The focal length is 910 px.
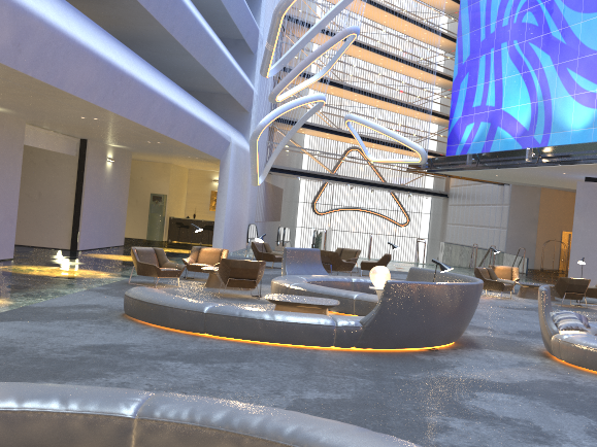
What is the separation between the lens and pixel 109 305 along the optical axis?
14917 millimetres

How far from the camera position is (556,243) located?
48.0 meters

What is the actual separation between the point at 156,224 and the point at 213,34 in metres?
13.1

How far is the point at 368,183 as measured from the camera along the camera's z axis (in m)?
53.4

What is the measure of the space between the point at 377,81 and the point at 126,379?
150 feet

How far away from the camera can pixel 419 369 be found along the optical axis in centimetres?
1111

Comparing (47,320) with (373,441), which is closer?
(373,441)

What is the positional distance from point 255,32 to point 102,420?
109 feet

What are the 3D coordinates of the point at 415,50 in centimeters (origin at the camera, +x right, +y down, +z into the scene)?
(723, -1072, 5635)

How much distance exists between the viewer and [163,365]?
992cm

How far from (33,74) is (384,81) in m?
41.3

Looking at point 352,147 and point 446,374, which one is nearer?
point 446,374

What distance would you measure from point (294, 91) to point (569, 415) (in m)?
24.5

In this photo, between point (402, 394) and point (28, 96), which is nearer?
point (402, 394)

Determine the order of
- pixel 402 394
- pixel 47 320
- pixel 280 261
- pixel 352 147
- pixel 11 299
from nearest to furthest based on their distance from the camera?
1. pixel 402 394
2. pixel 47 320
3. pixel 11 299
4. pixel 280 261
5. pixel 352 147

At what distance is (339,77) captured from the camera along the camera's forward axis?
165 ft

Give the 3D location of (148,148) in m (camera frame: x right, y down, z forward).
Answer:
(-4.97, -2.49, 30.69)

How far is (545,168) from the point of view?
33158 mm

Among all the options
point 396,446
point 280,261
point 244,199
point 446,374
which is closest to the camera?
point 396,446

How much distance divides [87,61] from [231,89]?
18.5 m

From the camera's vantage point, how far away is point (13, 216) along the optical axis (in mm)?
22648

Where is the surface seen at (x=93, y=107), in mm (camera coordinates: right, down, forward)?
(-3992, -2263, 17986)

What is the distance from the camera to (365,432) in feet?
19.0
